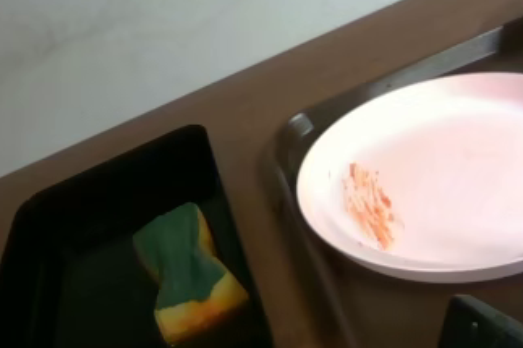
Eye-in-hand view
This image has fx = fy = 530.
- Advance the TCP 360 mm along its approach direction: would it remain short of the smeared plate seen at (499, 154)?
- no
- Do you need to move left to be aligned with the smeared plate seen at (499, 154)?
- no
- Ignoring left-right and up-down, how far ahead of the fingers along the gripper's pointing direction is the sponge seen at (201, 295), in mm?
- The sponge seen at (201, 295): 171 mm.
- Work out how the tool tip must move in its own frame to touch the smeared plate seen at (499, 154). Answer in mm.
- It's 201 mm to the right, 83 mm down and 229 mm forward in the gripper's frame.
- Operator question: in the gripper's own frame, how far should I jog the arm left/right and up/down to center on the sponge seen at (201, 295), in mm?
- The in-plane displacement from the gripper axis to the sponge seen at (201, 295) amounts to 9 mm to the right and 148 mm down.
